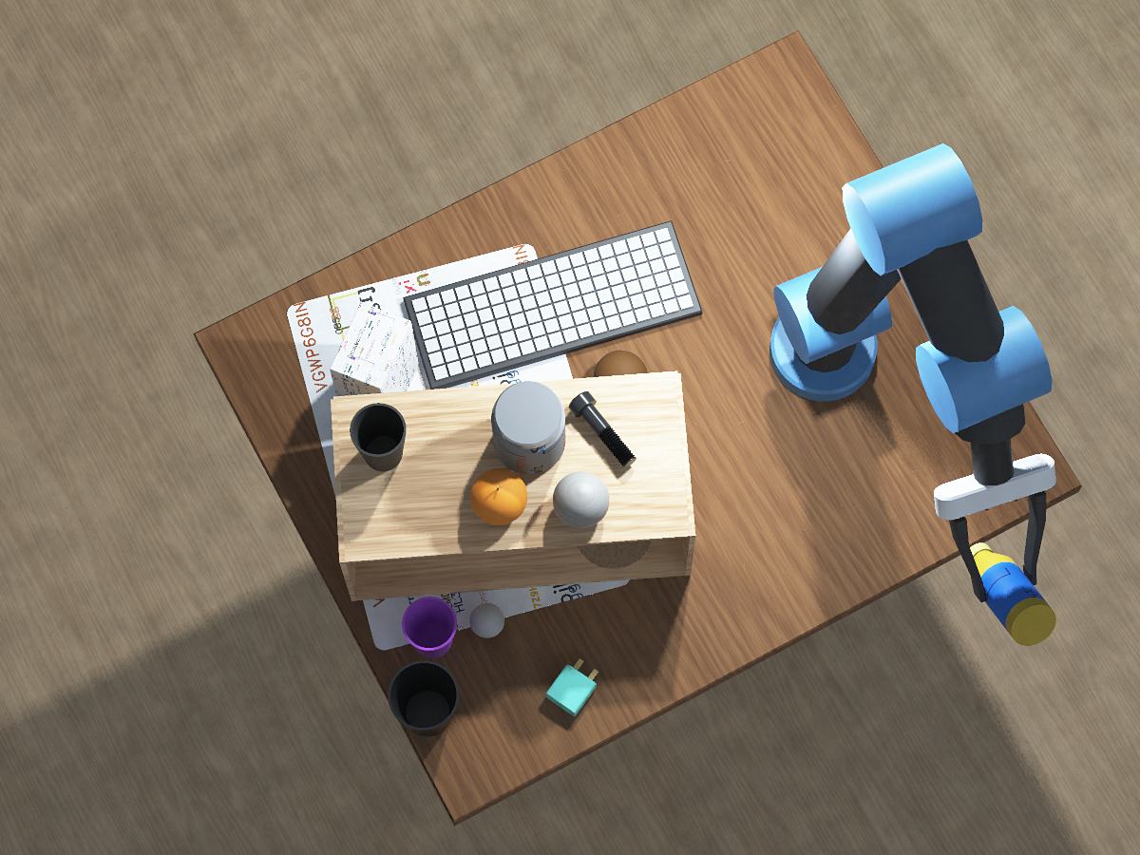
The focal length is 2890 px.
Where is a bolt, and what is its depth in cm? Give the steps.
Position in the image: (601, 427)
Edges: (576, 396), (630, 464)
Span in the image = sqrt((630 - 576)^2 + (464 - 396)^2) = 87 px
Real span ≈ 10.4 cm
Depth = focal length * real span / span in the image = 2890 * 10.4 / 87 = 345.5 cm
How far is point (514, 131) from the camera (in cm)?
476.2
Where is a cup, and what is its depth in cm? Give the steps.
Position in the image: (379, 435)
Edges: (363, 407), (399, 462)
Span in the image = sqrt((399 - 363)^2 + (462 - 407)^2) = 66 px
Real span ≈ 7.6 cm
Depth = focal length * real span / span in the image = 2890 * 7.6 / 66 = 332.8 cm
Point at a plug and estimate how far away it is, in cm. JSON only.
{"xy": [572, 688], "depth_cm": 350.8}
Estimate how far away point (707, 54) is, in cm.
480.2
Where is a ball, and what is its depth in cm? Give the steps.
Position in the image: (580, 500)
Edges: (553, 499), (609, 499)
Span in the image = 609 - 553 = 56 px
Real span ≈ 6.5 cm
Depth = focal length * real span / span in the image = 2890 * 6.5 / 56 = 335.4 cm
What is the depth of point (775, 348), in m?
3.626
